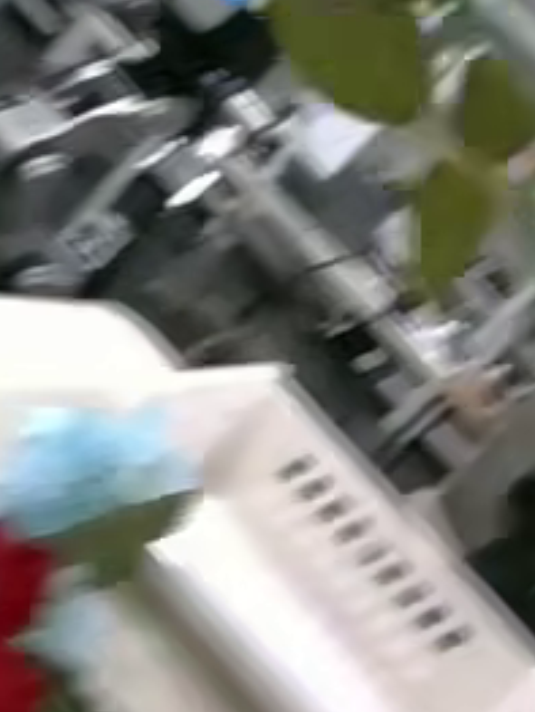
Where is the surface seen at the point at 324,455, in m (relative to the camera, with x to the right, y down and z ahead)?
(0.050, 0.089, 0.938)

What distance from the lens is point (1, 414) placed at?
0.774 meters

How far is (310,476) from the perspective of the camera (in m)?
0.941

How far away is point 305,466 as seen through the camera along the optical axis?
3.092ft

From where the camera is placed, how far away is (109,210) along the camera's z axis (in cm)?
210.2

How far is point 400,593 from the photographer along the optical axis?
3.029 feet

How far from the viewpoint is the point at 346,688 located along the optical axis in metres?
0.849

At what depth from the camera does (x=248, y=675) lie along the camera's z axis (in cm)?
69.2

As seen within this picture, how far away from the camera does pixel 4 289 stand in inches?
99.73

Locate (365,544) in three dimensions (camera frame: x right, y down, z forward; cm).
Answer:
(8.5, 16.6, 92.9)

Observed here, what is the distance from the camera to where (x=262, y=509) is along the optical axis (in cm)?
95.1
